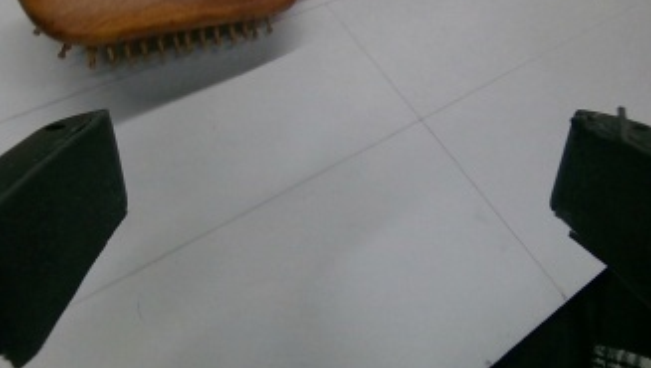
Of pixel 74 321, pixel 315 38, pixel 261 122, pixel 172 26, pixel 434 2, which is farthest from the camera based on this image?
pixel 434 2

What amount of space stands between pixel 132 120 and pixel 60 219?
0.479 ft

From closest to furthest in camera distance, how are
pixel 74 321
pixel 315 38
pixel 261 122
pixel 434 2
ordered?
pixel 74 321
pixel 261 122
pixel 315 38
pixel 434 2

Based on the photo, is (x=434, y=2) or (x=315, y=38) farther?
(x=434, y=2)

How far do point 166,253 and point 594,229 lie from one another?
15.2cm

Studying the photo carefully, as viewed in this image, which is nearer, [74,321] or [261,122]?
[74,321]

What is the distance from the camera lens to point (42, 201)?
64 mm

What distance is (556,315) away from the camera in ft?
0.65

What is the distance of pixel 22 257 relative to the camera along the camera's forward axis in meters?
0.06

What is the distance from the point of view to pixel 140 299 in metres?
0.17

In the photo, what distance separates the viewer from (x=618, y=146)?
7.6 centimetres

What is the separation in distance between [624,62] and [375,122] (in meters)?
0.17

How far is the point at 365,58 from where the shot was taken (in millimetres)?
240

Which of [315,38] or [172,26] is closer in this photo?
[172,26]

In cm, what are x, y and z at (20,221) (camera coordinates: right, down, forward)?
(-4.3, 0.5, 6.0)

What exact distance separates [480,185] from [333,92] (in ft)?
0.29

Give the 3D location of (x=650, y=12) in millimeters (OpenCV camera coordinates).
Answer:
(222, -118, 297)

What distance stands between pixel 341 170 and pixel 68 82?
0.14 meters

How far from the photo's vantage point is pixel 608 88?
261mm

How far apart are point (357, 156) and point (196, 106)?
8.3 centimetres

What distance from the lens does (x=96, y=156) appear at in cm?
7.7

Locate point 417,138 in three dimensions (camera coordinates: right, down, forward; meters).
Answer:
(0.047, -0.024, 0.223)

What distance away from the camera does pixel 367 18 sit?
25.3 centimetres
